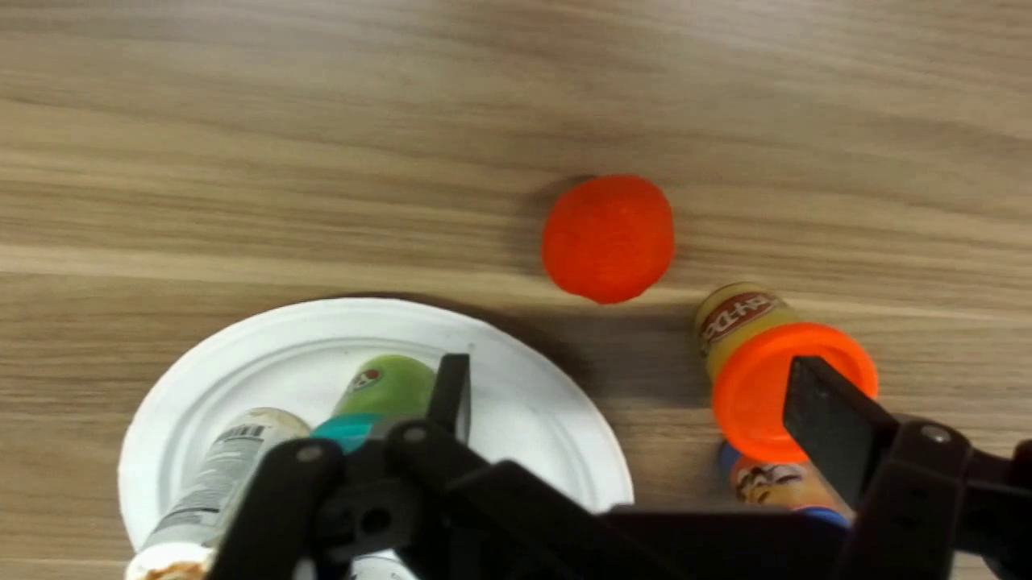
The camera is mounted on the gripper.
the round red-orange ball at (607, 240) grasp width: 0.042 m
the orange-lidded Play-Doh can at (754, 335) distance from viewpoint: 0.200 m
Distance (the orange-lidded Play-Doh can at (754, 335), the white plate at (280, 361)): 0.179 m
